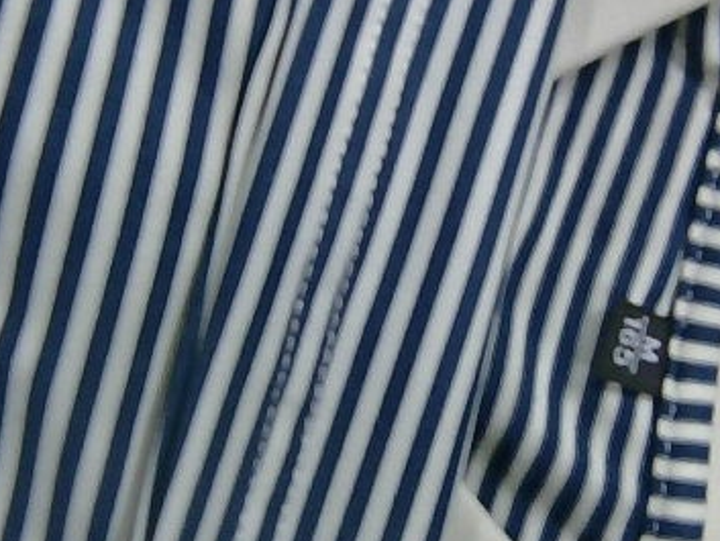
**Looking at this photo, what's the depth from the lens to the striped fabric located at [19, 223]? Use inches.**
5.2

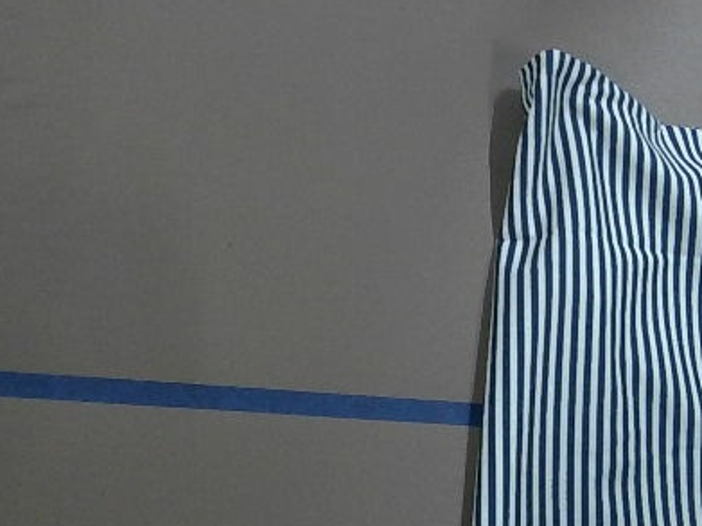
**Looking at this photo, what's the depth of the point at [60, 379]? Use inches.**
13.3

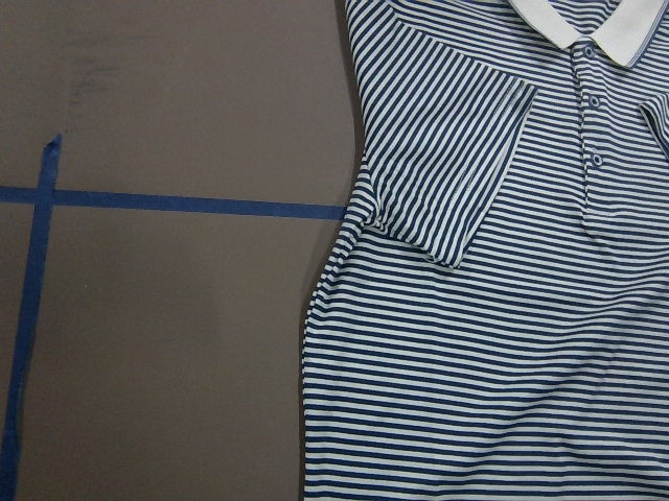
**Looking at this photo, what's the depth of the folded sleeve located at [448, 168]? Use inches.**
14.0

